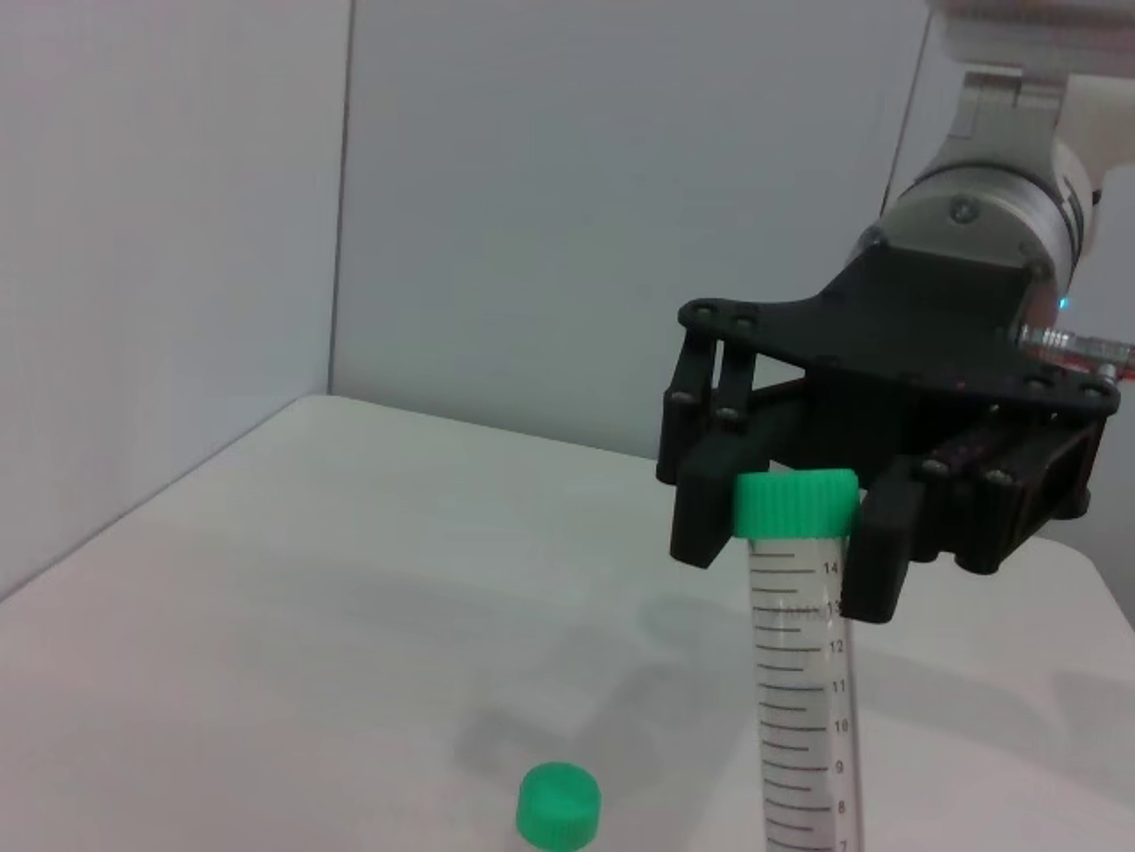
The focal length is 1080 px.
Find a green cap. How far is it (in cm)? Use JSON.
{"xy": [557, 806], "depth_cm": 26.6}
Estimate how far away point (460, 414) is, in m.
0.87
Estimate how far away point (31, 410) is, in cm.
51.8
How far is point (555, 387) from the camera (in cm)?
84.8
